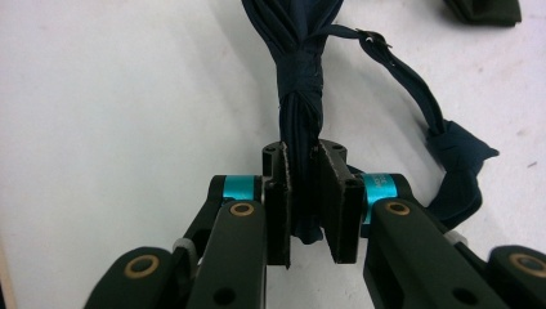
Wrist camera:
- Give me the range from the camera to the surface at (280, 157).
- 0.091 m
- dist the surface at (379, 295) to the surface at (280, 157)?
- 0.047 m
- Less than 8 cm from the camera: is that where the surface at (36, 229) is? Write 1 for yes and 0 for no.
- 0
